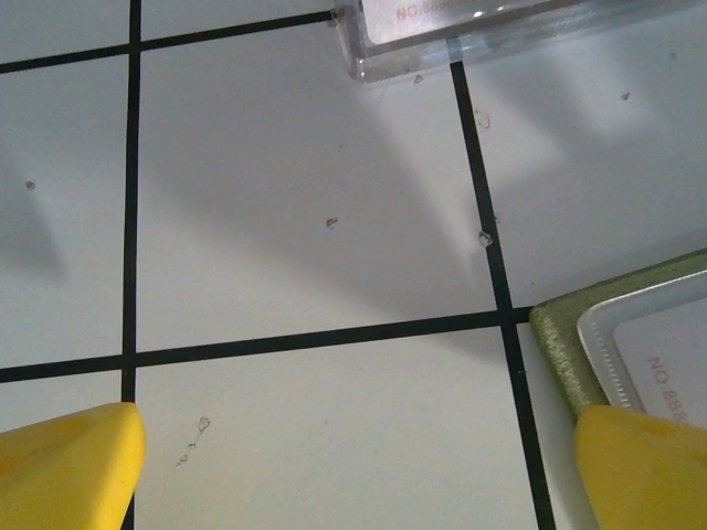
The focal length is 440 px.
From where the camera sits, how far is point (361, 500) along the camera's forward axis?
103 millimetres

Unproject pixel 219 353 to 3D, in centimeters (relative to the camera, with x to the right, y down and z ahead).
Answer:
(-3.5, 2.3, 11.4)

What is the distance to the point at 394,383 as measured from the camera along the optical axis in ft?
0.356

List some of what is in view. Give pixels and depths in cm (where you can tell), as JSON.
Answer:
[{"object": "card holder", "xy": [560, 350], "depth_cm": 10.4}, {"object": "clear box", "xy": [464, 40]}]

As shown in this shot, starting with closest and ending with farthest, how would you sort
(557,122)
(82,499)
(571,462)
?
(82,499) → (571,462) → (557,122)

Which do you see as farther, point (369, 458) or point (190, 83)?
point (190, 83)

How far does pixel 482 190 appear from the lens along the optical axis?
0.118m

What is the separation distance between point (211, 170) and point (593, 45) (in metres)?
0.117

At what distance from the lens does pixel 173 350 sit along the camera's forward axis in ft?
0.379

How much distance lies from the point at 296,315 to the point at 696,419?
0.322ft

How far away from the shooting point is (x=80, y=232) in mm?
126

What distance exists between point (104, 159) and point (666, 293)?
0.523 feet

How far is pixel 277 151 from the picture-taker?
0.127m

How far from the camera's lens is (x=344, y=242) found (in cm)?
11.8

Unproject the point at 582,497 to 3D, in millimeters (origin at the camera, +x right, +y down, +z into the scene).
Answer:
(53, 53, 99)

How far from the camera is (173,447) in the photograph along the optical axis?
0.110 meters

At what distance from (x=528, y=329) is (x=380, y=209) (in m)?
0.049

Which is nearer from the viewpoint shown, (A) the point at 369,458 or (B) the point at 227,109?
(A) the point at 369,458
